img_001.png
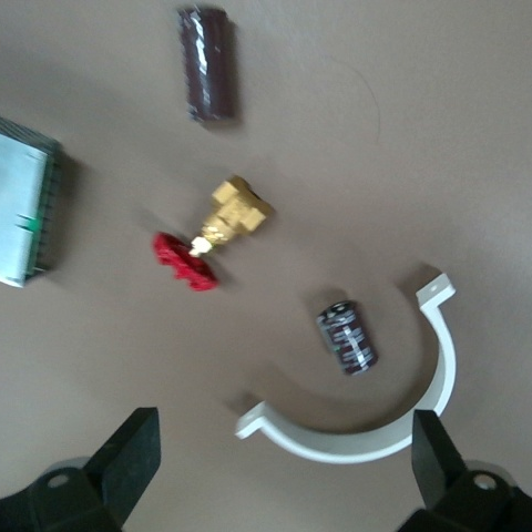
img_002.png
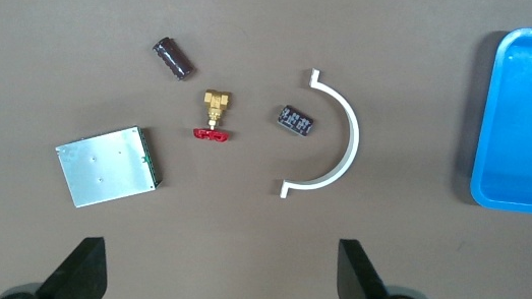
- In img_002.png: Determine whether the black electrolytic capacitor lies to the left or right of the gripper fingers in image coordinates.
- left
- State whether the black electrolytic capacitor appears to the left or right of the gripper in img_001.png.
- right
